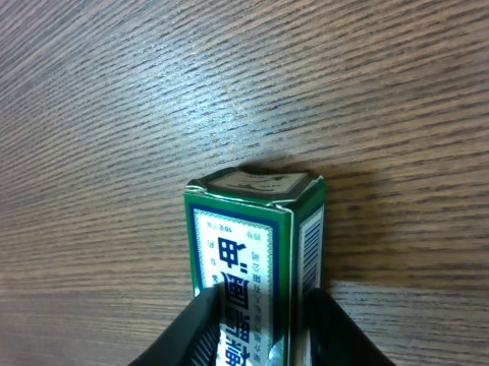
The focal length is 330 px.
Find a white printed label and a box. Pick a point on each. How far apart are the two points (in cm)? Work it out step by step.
White printed label: at (271, 183), depth: about 9.0 cm
Box: at (255, 212), depth: about 7.7 cm
Gap in the image plane: about 0.8 cm
Depth gap = 9.0 - 7.7 = 1.3 cm
Total distance = sqrt(gap in the image plane^2 + depth gap^2) = sqrt(0.8^2 + 1.3^2) = 1.5 cm
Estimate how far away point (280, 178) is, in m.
0.095
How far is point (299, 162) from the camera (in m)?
0.098
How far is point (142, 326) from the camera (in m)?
0.157
